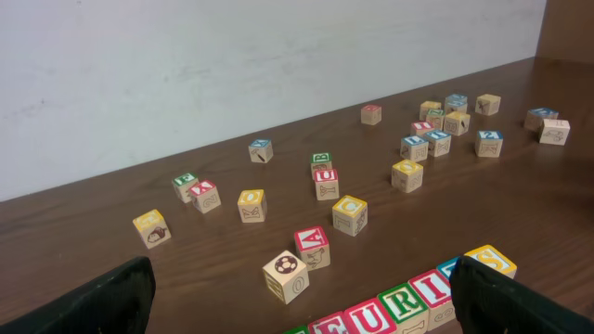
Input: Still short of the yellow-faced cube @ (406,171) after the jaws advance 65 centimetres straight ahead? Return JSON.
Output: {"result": false}
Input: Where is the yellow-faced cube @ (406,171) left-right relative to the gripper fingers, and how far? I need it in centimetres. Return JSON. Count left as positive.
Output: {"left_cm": -13.9}
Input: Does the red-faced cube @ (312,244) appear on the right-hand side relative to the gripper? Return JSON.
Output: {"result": true}
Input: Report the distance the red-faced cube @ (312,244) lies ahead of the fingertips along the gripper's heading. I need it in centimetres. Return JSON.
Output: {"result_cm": 16.4}
